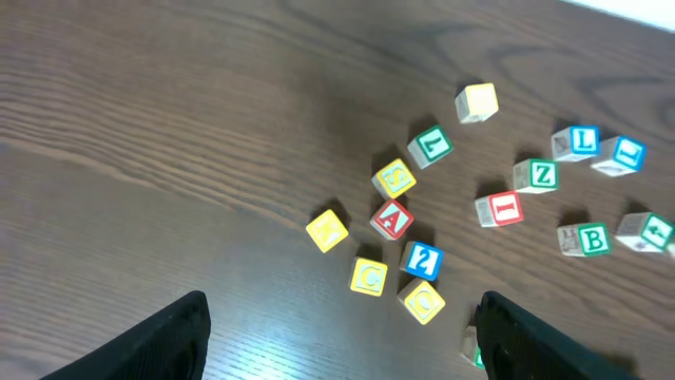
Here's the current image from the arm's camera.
Which edge of the image, right or left, should be trimmed inward to remove the block at (477,105) while keeping the yellow cube at (369,276)?

right

A person faces the camera. To push the block at (477,105) toward the yellow cube at (369,276), which way should they slide it, their right or left?

right

